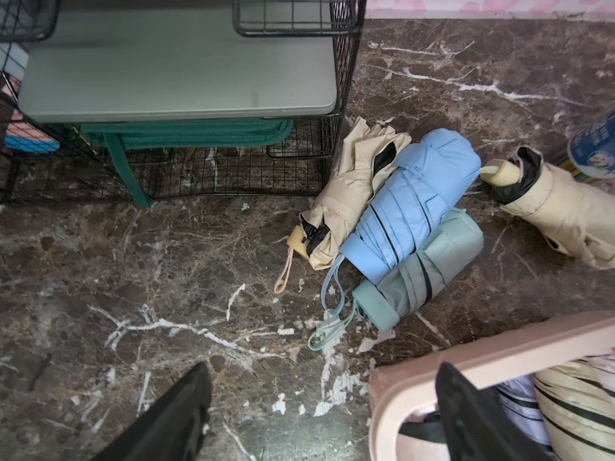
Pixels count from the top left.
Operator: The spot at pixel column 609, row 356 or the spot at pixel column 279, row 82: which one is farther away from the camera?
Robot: spot at pixel column 609, row 356
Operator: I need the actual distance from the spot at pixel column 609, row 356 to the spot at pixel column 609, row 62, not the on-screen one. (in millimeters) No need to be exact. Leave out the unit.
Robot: 420
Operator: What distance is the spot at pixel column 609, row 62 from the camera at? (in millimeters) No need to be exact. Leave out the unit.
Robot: 369
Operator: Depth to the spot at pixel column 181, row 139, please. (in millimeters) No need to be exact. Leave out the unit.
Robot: 245
